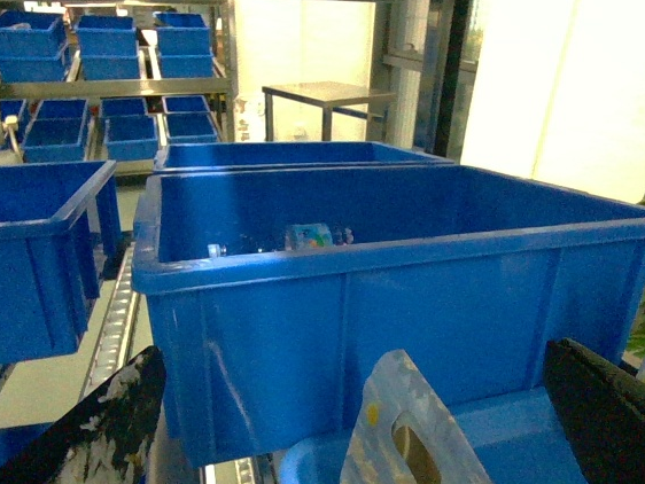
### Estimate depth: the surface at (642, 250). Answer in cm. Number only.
41.5

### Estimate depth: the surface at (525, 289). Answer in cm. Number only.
38.3

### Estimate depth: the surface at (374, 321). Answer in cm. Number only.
34.0

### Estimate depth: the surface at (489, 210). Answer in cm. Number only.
65.6

